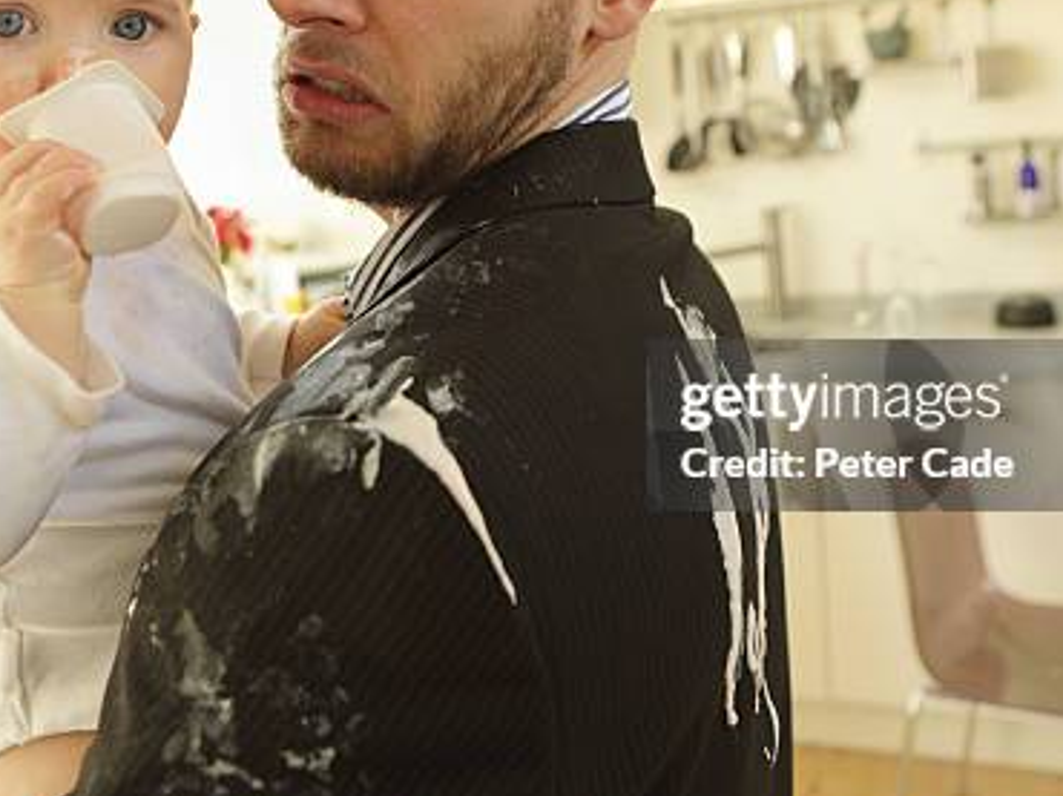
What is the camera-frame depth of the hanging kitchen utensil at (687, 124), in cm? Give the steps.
Edges: (683, 36), (682, 174)
Physical size across the line of sight ≈ 38.4 cm
Size in the image = √((683 - 682)² + (174 - 36)²) = 138 px
Focal length ≈ 1270 px
Distance = focal length × physical size / size in the image = 1270 × 38.4 / 138 = 353.4 cm
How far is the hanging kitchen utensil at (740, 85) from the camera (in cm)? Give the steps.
Edges: (736, 30), (743, 157)
Physical size across the line of sight ≈ 35.0 cm
Size in the image = √((743 - 736)² + (157 - 30)²) = 127 px
Distance = focal length × physical size / size in the image = 1270 × 35.0 / 127 = 350.0 cm
